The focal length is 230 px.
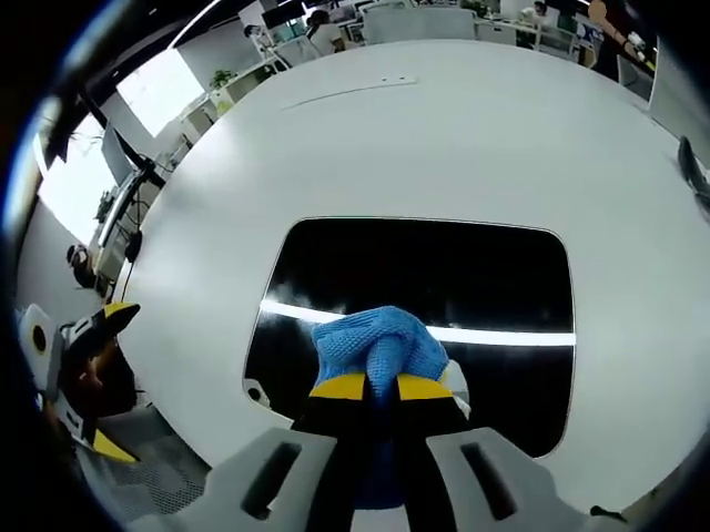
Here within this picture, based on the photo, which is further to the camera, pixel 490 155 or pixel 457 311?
pixel 490 155

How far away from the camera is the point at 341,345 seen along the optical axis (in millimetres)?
107

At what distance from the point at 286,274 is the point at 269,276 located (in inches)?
0.95

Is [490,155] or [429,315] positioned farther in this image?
[490,155]

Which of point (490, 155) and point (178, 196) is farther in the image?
point (178, 196)

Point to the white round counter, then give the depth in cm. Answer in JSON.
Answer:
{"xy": [466, 122], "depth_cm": 22.8}

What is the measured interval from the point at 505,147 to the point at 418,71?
324 mm

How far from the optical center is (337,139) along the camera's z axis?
0.882 ft

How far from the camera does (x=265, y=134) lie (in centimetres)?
35.1

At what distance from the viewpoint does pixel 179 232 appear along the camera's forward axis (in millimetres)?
295

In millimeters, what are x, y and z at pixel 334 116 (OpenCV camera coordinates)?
(-52, -238, 307)

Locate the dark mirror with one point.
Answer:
(444, 277)

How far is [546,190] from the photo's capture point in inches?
6.34

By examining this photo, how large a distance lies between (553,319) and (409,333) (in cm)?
10.0

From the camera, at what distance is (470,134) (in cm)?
21.5

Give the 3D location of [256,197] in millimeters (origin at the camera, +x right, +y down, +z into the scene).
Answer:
(-138, -88, 257)

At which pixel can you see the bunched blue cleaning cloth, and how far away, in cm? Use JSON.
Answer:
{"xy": [377, 341], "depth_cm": 10.6}

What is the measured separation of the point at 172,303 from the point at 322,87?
52.8cm

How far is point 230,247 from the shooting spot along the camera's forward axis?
0.230 metres

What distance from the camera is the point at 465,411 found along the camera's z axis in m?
0.107
